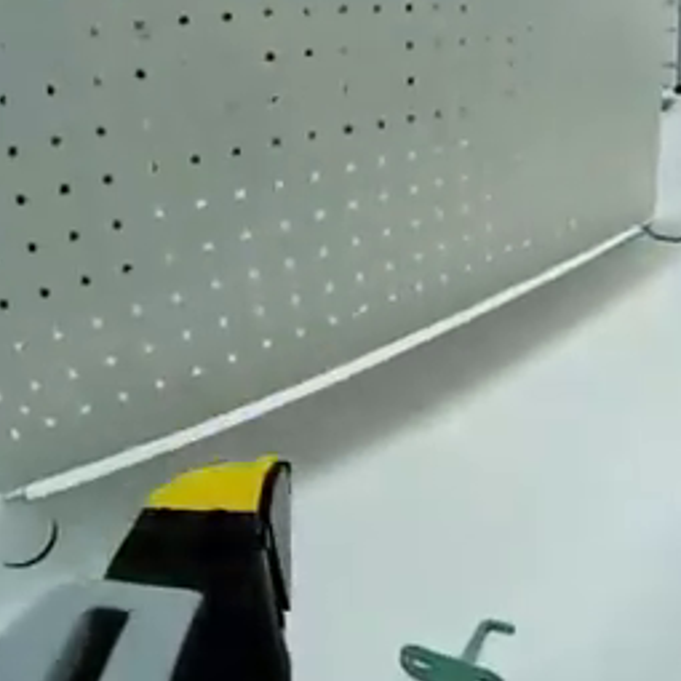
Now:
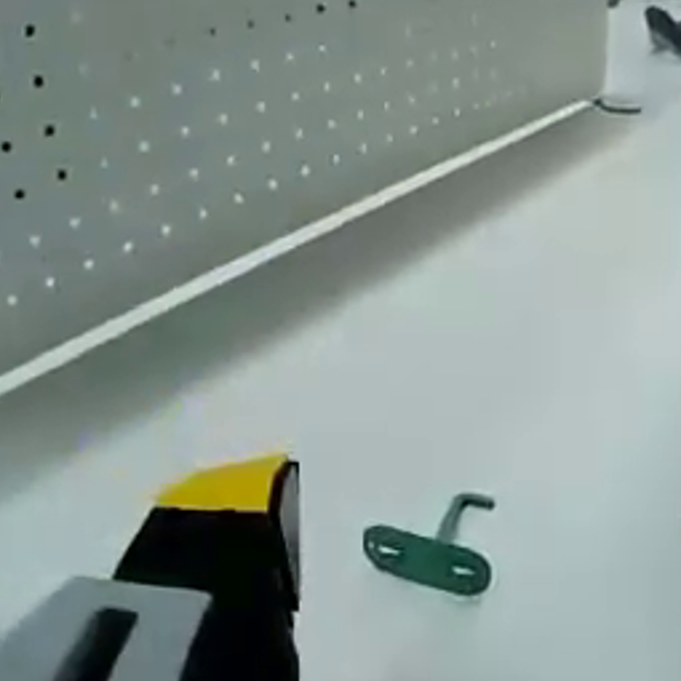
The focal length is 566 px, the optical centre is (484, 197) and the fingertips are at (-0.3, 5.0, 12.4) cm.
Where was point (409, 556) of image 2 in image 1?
[439, 670]
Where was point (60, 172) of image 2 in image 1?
[133, 301]
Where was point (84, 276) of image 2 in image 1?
[153, 394]
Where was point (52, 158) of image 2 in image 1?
[125, 288]
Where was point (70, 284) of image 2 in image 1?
[140, 400]
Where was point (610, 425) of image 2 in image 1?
[626, 564]
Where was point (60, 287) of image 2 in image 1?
[130, 401]
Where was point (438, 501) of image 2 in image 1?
[465, 626]
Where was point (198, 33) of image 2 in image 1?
[267, 186]
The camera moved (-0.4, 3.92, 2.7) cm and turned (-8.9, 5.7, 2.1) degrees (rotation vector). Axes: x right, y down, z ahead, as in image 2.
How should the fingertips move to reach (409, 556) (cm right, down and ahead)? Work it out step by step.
In image 1: (439, 670)
Lens distortion: too large to triangulate
Estimated depth ≈ 15.8 cm
Right of the camera ≈ -2.5 cm
Down from the camera ≈ 11.8 cm
From the fingertips = (right, down, depth) - fingertips = (-2.5, 11.8, 15.8) - (-0.3, 5.0, 12.4) = (-2.2, 6.8, 3.4) cm
Between the fingers? no
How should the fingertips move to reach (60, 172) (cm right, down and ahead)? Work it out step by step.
In image 1: (133, 301)
Lens distortion: too large to triangulate
Estimated depth ≈ 23.1 cm
Right of the camera ≈ -21.9 cm
Down from the camera ≈ -1.3 cm
From the fingertips = (right, down, depth) - fingertips = (-21.9, -1.3, 23.1) - (-0.3, 5.0, 12.4) = (-21.6, -6.3, 10.7) cm
Between the fingers? no
